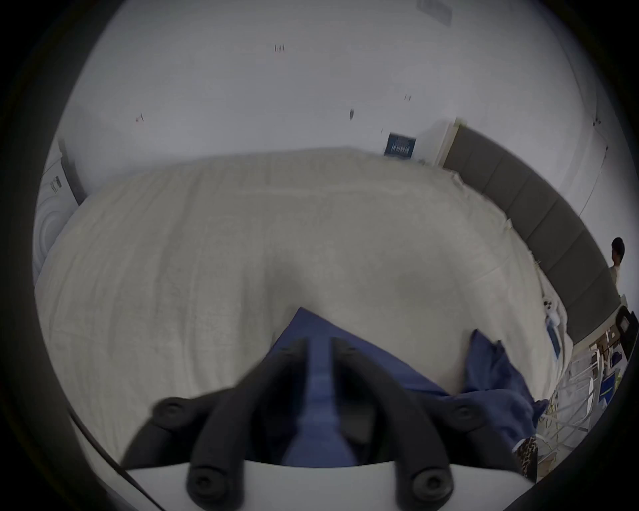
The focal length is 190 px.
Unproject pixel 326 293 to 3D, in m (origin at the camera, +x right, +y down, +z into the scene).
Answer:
(0.010, 0.058, 0.285)

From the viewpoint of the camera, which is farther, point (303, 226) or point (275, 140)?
point (275, 140)

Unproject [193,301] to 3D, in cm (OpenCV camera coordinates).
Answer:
(-19.3, 6.9, 24.2)

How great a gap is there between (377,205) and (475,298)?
12.83 inches

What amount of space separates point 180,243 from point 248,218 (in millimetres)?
151

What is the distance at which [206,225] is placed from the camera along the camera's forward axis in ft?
1.15

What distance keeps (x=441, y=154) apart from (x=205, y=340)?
1.26 m

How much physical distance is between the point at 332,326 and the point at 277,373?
0.18 meters

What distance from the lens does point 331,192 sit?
0.47 meters

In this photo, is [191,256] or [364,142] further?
[364,142]

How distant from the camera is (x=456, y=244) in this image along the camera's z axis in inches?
15.65

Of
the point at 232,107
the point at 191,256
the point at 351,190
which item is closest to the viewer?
the point at 191,256

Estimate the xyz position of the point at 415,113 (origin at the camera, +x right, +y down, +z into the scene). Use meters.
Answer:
(0.486, -0.724, 0.699)

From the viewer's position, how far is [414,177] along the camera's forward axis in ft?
2.07

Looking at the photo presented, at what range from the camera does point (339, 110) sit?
2.173ft

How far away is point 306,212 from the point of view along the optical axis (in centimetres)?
40.9

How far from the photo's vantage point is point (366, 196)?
0.48 meters

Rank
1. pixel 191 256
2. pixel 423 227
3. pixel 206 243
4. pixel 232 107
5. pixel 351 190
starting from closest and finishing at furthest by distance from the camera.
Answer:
pixel 191 256
pixel 206 243
pixel 423 227
pixel 351 190
pixel 232 107

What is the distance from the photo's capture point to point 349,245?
357 millimetres

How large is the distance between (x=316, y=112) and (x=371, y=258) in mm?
702

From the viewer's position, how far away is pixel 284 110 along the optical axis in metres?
0.62

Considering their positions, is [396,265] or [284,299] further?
[396,265]

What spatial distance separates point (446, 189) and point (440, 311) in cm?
56.7
